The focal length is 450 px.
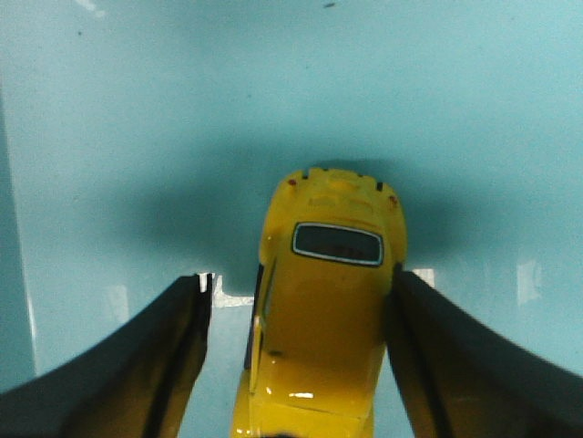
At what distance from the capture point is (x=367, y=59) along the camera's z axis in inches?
6.24

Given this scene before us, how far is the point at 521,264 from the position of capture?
6.48 inches

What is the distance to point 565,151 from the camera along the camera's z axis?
0.160 metres

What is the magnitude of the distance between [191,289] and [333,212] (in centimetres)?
4.5

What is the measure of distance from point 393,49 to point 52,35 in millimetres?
120

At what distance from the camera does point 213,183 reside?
0.164 metres

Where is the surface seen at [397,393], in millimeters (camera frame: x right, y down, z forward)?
(40, 73, 169)

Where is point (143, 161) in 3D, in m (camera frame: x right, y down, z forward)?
(-0.054, -0.014, 0.163)

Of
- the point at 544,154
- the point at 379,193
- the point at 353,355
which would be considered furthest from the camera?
the point at 544,154

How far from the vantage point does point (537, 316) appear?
0.166 meters

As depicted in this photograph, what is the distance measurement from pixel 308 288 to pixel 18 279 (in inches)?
4.27

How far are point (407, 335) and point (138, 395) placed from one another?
59mm

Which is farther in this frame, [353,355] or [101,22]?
[101,22]

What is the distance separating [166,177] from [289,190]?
0.053m

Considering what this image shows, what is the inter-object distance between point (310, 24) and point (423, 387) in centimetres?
12.0

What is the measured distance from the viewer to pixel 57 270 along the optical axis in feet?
0.550

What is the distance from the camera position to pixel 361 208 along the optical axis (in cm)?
13.0

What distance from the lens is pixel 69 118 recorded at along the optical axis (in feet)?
0.532

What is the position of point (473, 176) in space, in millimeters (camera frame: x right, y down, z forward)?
(65, -8, 162)

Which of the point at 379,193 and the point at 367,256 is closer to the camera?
the point at 367,256

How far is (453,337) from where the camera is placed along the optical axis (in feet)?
0.273

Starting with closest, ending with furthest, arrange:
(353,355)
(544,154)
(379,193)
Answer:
(353,355)
(379,193)
(544,154)

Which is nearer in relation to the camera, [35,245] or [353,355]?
[353,355]
